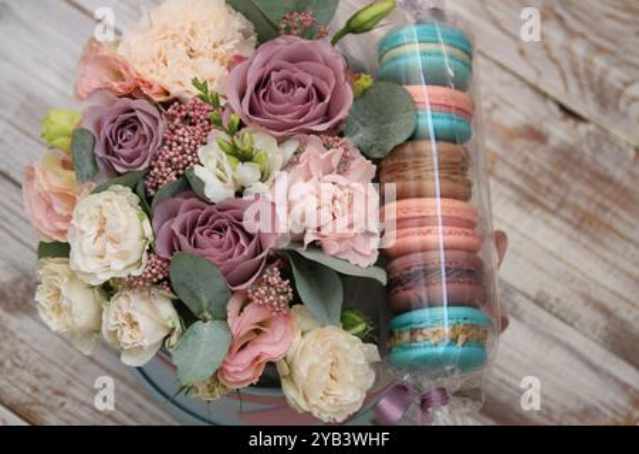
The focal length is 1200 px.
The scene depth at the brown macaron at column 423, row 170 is 57.6 centimeters.
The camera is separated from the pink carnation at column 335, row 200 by 54.3 centimeters.
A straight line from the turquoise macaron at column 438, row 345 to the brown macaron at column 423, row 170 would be 8.4 centimeters long.
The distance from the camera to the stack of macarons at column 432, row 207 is 57.2 centimeters.
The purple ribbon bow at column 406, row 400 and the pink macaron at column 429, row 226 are 10.3 centimeters apart.
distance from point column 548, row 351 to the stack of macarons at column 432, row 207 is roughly 24.2 centimeters
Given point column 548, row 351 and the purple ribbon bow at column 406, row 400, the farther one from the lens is point column 548, row 351.
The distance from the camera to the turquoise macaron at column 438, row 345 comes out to 56.7 centimeters.
